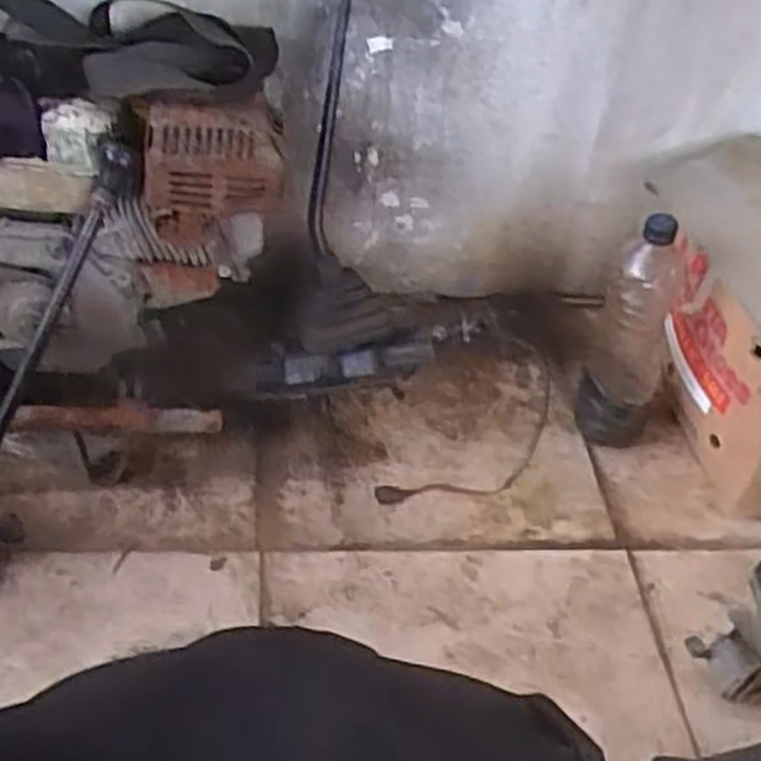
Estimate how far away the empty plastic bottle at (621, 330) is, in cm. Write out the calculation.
Opposite edges: (662, 212), (606, 447)
Actual size ~ 27.0 cm
Apparent size = sqrt((662 - 606)**2 + (447 - 212)**2) = 242 px
Focal length ~ 920 px
Distance from the camera = focal length * actual size / apparent size = 920 * 27.0 / 242 = 102.6 cm
